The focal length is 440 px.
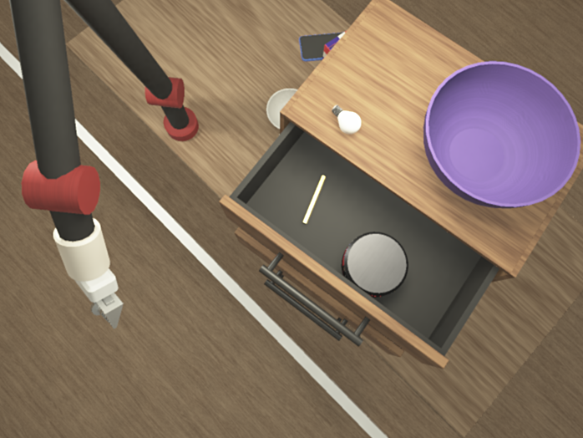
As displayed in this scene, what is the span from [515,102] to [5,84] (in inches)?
76.48

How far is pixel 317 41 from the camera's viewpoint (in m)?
1.118

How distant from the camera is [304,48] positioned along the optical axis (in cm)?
111.2

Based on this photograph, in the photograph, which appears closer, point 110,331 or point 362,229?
point 362,229

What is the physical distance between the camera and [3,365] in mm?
1553

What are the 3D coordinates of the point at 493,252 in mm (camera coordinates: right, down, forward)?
(241, 39, 527)

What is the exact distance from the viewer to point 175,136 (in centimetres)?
102.6

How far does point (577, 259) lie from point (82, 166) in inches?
40.93

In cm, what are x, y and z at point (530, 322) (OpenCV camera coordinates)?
(53.1, 22.9, 97.7)

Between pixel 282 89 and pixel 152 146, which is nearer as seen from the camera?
pixel 282 89

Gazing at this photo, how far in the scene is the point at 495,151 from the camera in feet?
1.813

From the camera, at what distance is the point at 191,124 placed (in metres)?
1.029

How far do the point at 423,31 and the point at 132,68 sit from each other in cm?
45.7

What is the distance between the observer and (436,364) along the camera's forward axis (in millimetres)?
507

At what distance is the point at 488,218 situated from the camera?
0.536m

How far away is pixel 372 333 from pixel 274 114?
595 mm

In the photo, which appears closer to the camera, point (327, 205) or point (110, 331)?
point (327, 205)
